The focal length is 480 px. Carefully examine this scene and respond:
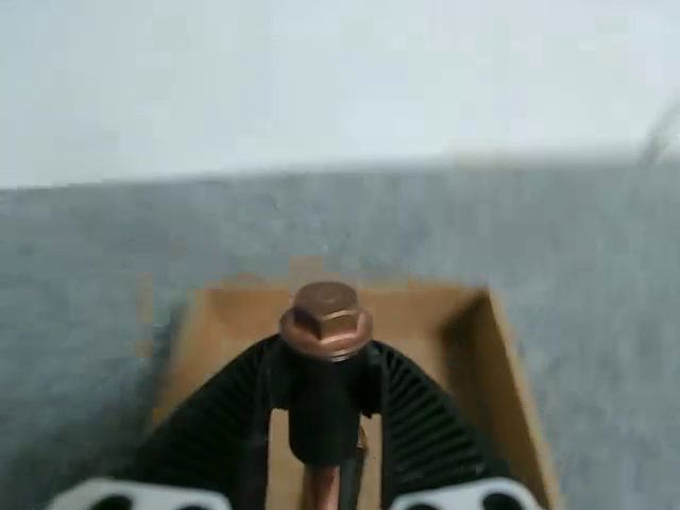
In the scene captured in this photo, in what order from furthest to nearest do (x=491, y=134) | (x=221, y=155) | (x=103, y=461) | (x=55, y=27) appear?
(x=491, y=134) → (x=221, y=155) → (x=55, y=27) → (x=103, y=461)

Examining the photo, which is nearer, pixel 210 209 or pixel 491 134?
pixel 210 209

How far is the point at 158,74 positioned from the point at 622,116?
36.7cm

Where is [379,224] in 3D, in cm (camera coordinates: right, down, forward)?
(1.9, -2.2, 34.3)

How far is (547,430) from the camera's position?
23.8 cm

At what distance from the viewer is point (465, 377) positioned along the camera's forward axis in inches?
10.02

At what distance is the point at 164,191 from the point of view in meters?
0.36

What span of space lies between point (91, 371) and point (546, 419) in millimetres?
235

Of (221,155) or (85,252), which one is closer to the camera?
(85,252)

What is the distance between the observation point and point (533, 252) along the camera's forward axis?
32.8 centimetres

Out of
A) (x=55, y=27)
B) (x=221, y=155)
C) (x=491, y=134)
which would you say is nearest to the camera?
(x=55, y=27)

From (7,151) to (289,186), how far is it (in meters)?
0.19

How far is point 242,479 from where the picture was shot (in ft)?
0.25

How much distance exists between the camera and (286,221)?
13.40 inches

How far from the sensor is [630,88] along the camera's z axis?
389 millimetres

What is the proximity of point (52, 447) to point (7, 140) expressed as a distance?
0.22 m

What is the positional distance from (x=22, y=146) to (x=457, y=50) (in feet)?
1.01

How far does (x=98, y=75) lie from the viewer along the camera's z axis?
0.31 m

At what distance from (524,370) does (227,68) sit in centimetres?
26.3

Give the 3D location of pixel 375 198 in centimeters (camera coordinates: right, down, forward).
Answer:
(1.7, -4.3, 36.4)

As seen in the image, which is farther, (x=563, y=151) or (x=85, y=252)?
(x=563, y=151)

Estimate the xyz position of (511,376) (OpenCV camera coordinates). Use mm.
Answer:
(71, 55, 216)

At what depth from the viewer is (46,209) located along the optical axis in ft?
1.11
